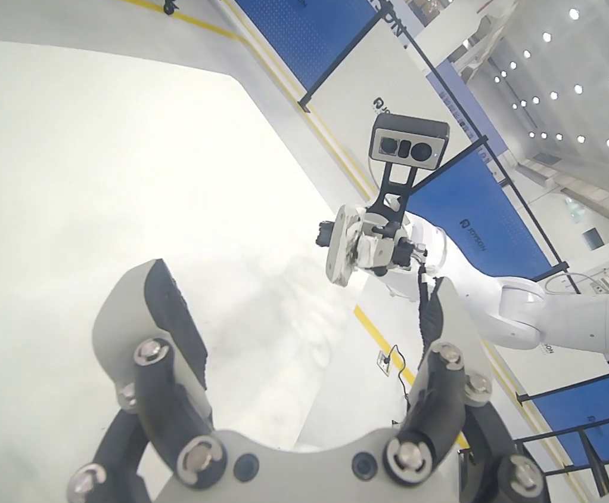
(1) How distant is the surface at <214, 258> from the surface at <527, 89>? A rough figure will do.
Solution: Roughly 280 inches
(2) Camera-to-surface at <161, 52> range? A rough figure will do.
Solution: Roughly 73 inches
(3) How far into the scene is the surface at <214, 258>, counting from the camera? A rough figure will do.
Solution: Roughly 15 inches
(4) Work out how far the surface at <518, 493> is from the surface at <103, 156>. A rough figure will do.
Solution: Roughly 17 inches
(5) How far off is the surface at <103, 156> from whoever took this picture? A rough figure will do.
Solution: Roughly 14 inches
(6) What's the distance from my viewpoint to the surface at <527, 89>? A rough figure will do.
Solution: Roughly 203 inches
